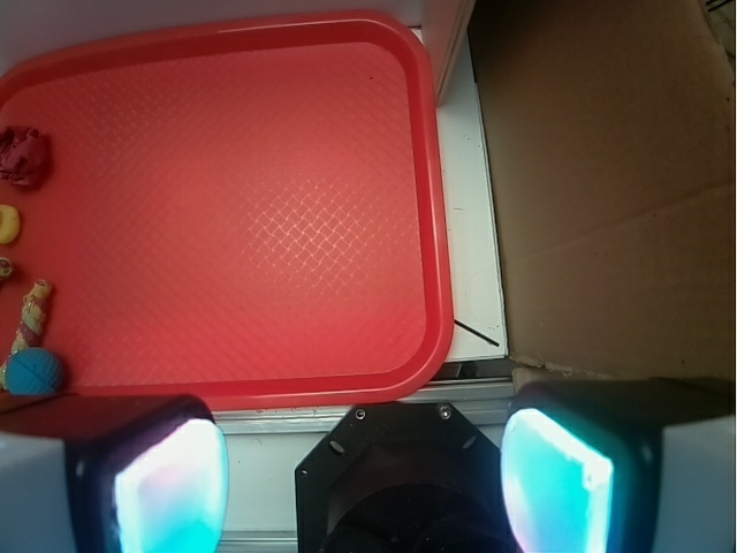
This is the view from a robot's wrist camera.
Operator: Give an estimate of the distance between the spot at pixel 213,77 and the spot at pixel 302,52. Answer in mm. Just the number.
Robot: 77
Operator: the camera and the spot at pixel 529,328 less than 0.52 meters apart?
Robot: Yes
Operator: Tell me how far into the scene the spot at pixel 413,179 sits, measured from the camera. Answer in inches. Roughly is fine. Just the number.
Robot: 12
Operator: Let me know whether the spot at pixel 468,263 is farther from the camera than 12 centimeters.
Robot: Yes
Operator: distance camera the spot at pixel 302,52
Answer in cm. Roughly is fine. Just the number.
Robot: 31
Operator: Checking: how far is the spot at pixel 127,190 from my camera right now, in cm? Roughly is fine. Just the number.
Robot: 30
